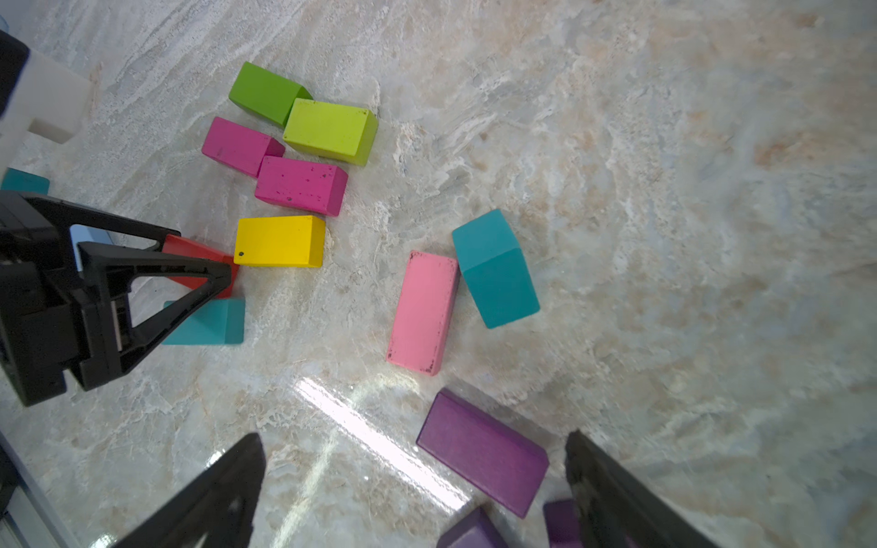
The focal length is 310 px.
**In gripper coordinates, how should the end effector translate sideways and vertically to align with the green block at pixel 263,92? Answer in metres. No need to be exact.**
0.12 left, 0.10 up

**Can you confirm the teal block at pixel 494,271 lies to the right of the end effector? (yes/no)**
yes

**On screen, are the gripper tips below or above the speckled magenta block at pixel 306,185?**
below

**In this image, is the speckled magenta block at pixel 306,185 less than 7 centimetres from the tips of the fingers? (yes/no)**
no

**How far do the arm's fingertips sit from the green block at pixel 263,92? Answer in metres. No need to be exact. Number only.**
0.24

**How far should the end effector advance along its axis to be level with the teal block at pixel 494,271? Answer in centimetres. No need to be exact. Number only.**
7

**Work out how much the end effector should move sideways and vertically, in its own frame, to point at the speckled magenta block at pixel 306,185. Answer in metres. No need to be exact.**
0.08 left, 0.05 up

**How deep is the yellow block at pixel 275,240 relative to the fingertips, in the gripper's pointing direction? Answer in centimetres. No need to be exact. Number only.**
13

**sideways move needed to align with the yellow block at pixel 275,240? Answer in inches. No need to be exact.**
4 left

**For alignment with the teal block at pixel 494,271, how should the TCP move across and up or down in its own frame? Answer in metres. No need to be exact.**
0.04 right, 0.02 up

